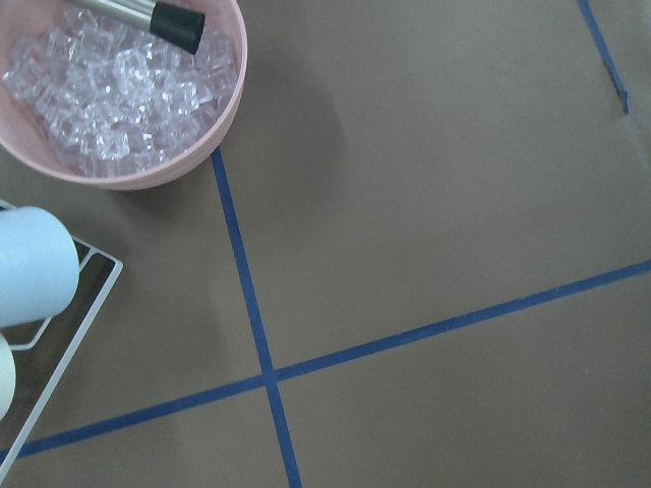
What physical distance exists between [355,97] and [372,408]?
28.0cm

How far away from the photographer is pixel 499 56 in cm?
46.4

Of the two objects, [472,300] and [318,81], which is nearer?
[472,300]

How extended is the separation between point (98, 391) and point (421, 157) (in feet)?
1.125

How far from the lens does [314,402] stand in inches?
15.33

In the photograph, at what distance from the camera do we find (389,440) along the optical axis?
0.386 meters

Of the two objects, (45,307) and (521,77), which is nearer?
(45,307)

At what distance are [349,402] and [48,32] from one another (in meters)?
0.386

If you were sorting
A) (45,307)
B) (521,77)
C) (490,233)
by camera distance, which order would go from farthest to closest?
(521,77) → (490,233) → (45,307)

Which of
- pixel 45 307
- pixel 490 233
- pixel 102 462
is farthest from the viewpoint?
pixel 490 233

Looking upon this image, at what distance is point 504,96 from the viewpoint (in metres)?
0.455

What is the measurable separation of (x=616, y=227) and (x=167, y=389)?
1.384 feet

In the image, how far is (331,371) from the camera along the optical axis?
395mm

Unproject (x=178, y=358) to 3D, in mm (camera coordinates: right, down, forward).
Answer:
(-122, 92, 390)

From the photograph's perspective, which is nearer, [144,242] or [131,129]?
[131,129]

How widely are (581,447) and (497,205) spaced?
0.216 meters

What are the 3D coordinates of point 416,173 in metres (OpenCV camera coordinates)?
(0.083, -0.067, 0.434)

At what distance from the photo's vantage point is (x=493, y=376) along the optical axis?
1.315 feet

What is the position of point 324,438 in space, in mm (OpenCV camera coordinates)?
(-1, 156, 384)

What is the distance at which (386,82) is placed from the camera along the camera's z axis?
1.479 ft

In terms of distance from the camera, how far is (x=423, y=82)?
453 millimetres

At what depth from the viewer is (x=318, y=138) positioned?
43.6 cm

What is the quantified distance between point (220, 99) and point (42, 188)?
0.178 metres
